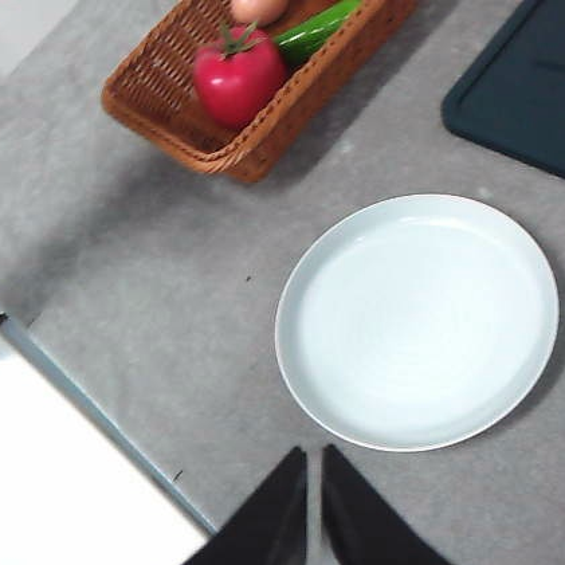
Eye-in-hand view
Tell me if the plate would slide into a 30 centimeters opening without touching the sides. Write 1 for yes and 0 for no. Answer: 1
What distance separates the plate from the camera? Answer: 40.6 centimeters
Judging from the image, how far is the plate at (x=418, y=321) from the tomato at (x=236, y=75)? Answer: 23.5 centimeters
